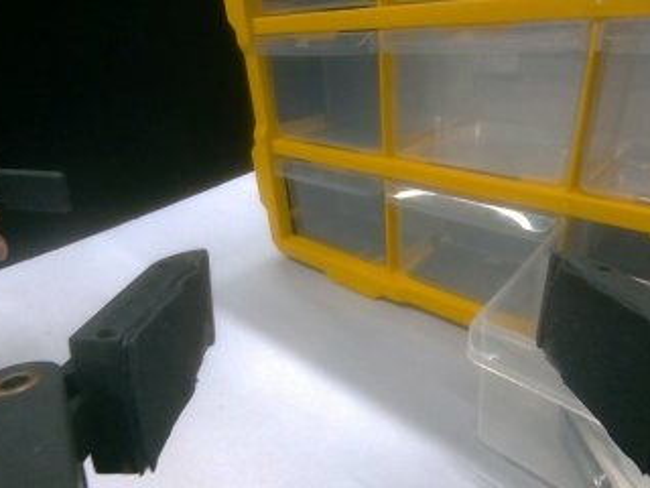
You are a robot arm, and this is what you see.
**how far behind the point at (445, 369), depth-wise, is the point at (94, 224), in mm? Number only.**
245

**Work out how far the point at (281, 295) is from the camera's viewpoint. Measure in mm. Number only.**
384

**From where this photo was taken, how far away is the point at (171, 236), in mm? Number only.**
503

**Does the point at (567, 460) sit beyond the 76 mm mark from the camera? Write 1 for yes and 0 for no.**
1

